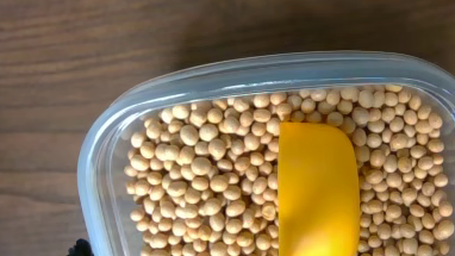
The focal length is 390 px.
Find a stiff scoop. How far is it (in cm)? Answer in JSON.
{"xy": [318, 198], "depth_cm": 14.8}
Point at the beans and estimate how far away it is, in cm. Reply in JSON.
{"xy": [201, 192], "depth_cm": 16.5}
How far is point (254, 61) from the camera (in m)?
0.145
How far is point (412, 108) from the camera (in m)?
0.157
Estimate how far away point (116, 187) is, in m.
0.162
